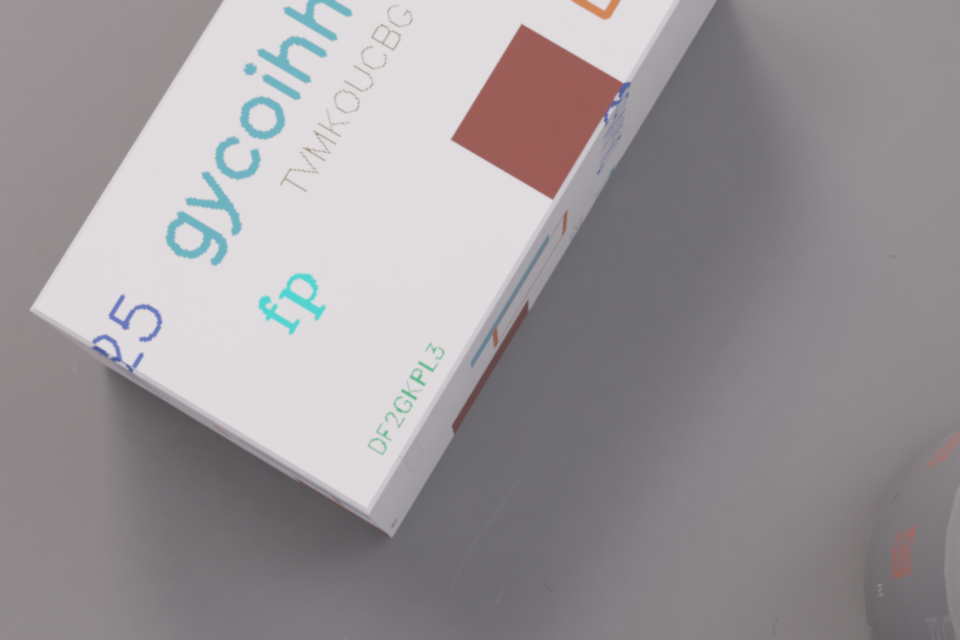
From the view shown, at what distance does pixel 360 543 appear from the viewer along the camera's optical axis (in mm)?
531

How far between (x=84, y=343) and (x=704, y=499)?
0.456 feet

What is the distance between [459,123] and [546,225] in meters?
0.02

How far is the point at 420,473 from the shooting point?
506 millimetres

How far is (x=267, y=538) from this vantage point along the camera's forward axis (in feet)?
1.74

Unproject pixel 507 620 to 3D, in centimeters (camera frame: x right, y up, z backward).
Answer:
(0.5, -6.0, -52.8)

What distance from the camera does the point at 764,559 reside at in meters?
0.53

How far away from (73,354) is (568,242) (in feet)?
0.34

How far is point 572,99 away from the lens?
1.504 ft

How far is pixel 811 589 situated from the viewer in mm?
528

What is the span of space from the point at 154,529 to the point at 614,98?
14.0 centimetres

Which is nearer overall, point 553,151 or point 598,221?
point 553,151

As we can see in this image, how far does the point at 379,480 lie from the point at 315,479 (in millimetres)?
11

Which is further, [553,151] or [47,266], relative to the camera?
[47,266]

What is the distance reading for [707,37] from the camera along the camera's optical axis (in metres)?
0.54

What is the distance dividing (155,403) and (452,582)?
7.0cm

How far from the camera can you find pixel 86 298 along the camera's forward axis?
455 mm

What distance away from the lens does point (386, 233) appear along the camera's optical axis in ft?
1.50

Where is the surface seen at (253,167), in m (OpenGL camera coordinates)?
(-0.039, 0.026, -0.458)

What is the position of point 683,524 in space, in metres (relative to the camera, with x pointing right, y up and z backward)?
(0.041, -0.041, -0.530)
